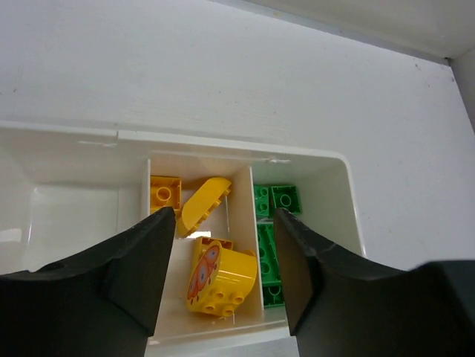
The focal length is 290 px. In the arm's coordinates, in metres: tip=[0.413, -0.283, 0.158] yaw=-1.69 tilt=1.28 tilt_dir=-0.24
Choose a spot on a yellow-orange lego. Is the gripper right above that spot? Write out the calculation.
Yellow-orange lego: at (223, 274)
Going straight down, the gripper lands at: (176, 251)
Gap right in the image: about 0.021 m
Gap up in the image: about -0.026 m
Image right, in the arm's axes = (cos(yaw), sin(yaw)) = (cos(-1.69), sin(-1.69)) = (-0.119, -0.993)
Image up, in the arm's axes = (-sin(yaw), cos(yaw)) = (0.993, -0.119)
Move = gap right * image right + gap up * image up = 0.021 * (-0.119, -0.993) + (-0.026) * (0.993, -0.119) = (-0.028, -0.018) m
New position = tip + move = (0.413, -0.283) + (-0.028, -0.018) = (0.385, -0.301) m
Length of the move = sqrt((-0.028)^2 + (-0.018)^2) = 0.033 m
Lined up (within 0.02 m)? 0.033 >= 0.02, so no
